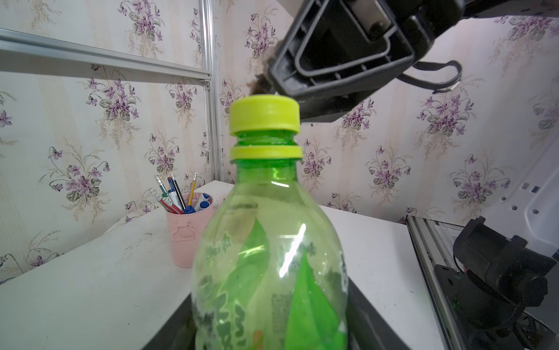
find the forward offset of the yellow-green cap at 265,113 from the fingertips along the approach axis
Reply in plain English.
Ignoring sideways offset, the yellow-green cap at 265,113 is ahead of the fingertips along the gripper's axis by 0.5 in.
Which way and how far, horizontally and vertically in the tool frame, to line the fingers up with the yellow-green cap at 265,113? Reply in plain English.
To line the gripper up with the yellow-green cap at 265,113 in its own frame, it should move 0.2 in to the left and 2.9 in up.
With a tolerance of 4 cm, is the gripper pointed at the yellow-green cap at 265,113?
no
